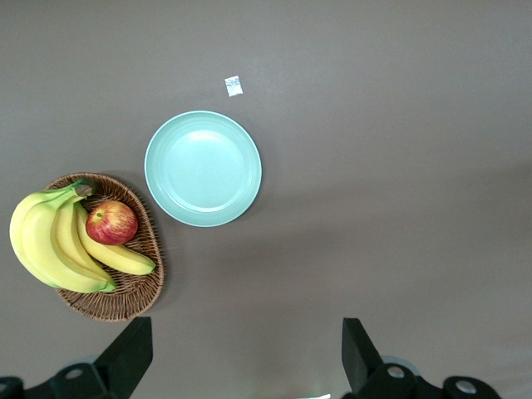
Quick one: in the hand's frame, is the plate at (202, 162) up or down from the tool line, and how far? Up 9.8cm
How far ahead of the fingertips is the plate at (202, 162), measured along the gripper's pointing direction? Around 41.2cm
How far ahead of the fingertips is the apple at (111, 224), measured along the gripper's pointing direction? Around 34.9cm
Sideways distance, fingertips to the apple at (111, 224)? Left 24.1cm
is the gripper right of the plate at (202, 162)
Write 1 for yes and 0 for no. 1
